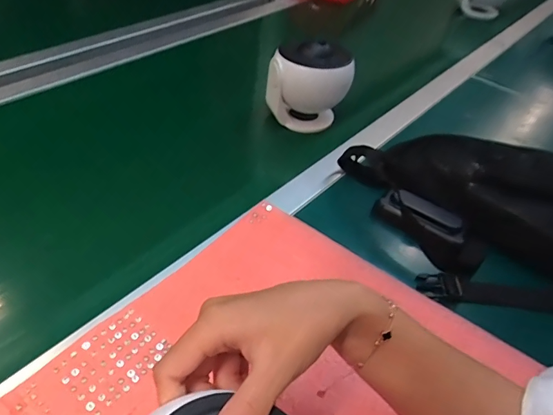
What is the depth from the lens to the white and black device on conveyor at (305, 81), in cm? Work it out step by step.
Edges: (308, 40), (308, 133)
True size across the view: about 14.0 cm
Size in pixels = 133 - 40 = 93 px
Focal length: about 420 px
Distance from the camera = focal length * true size / size in pixels = 420 * 14.0 / 93 = 63.2 cm
